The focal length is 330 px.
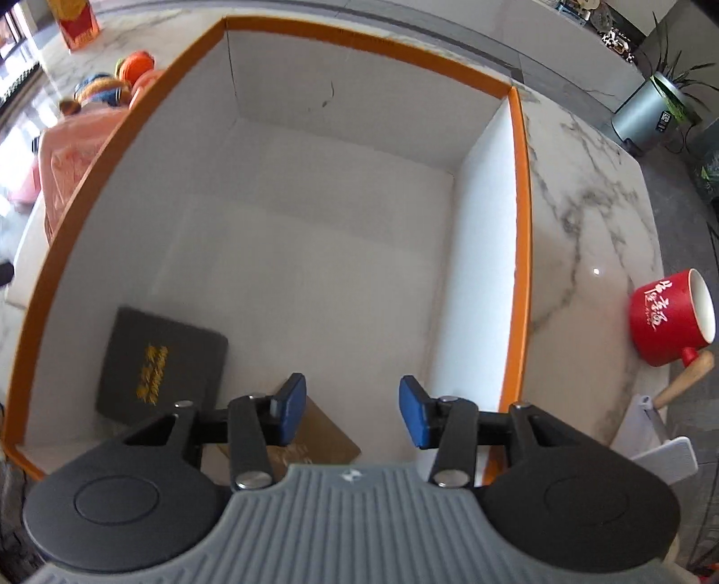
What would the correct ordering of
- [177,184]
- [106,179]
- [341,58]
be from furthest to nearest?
[177,184] > [341,58] > [106,179]

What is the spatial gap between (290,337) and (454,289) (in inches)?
4.40

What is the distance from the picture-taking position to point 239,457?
63 mm

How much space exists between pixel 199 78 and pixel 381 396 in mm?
238

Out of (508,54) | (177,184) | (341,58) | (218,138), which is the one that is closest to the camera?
(341,58)

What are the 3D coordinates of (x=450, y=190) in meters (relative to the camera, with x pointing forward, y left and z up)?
(0.259, -0.079, 0.092)

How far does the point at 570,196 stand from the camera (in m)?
0.295

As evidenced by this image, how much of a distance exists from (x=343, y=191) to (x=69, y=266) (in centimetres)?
19.3

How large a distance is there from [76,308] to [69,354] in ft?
0.083

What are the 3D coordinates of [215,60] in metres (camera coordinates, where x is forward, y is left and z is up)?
(0.163, 0.090, 0.157)

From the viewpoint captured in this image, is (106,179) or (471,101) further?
(471,101)

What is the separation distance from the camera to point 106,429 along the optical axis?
167 millimetres

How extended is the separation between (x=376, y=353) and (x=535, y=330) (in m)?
0.135

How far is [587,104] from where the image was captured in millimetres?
1062

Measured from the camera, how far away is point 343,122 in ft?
0.731

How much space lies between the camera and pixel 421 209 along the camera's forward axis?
25.0 cm

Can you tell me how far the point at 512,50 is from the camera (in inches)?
41.86

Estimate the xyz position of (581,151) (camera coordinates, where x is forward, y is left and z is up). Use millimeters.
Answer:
(327, -291, 195)

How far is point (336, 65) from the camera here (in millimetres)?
172

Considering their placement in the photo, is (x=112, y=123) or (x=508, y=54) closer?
(x=112, y=123)

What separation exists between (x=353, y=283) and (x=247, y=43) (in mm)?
181

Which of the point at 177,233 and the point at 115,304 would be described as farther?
the point at 177,233

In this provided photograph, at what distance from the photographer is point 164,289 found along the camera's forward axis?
0.206 m
